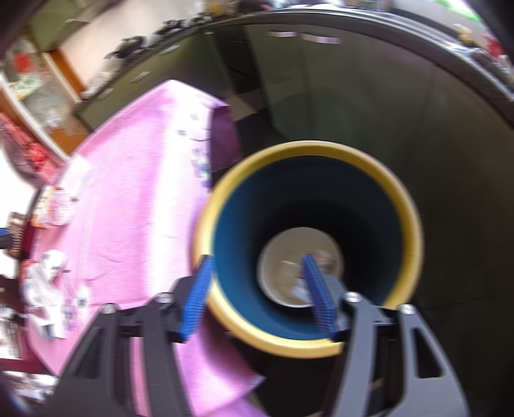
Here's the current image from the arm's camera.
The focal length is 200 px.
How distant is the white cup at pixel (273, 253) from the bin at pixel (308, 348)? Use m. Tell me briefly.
Looks like 0.199 m.
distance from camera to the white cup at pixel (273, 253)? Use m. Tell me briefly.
It's about 0.320 m away.
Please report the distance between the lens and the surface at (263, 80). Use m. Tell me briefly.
Roughly 0.821 m from the viewpoint.
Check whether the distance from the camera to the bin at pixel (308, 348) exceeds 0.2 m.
nope
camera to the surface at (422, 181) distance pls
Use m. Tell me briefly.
The camera is 0.317 m from the surface at (422, 181).
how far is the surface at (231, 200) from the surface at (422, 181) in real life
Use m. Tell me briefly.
It comes to 0.410 m.
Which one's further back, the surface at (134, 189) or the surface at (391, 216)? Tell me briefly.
The surface at (134, 189) is the more distant one.
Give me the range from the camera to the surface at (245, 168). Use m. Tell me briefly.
The camera is 0.231 m from the surface at (245, 168).
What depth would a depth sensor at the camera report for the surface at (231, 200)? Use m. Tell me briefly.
Looks like 0.236 m.
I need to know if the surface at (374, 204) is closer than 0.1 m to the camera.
nope
